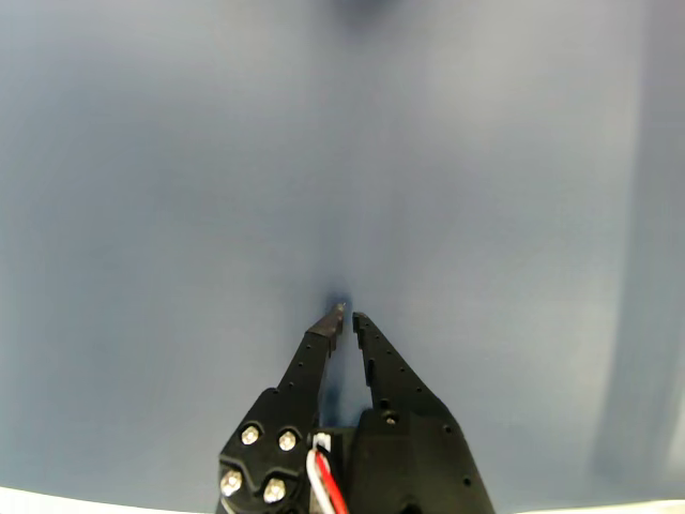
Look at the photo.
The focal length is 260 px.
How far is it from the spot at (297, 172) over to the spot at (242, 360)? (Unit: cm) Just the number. 11.8
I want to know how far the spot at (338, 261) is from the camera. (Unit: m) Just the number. 0.159
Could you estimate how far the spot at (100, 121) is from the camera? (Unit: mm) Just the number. 157
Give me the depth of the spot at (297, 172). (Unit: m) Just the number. 0.157
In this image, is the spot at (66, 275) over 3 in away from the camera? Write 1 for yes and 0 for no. 1
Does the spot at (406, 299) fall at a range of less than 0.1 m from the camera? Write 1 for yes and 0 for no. 0
